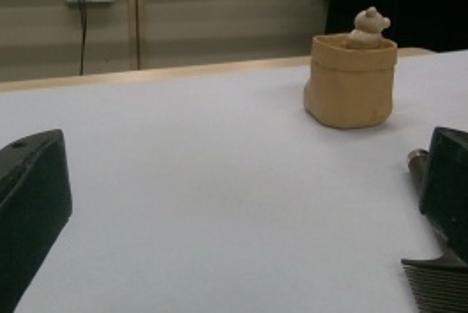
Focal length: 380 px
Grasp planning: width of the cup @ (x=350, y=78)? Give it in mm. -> 76 millimeters.
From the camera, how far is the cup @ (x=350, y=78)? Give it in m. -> 0.340 meters.
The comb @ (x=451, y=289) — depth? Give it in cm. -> 19.8 centimeters.
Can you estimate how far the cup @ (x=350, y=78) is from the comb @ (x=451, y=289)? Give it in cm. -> 18.9 centimeters.
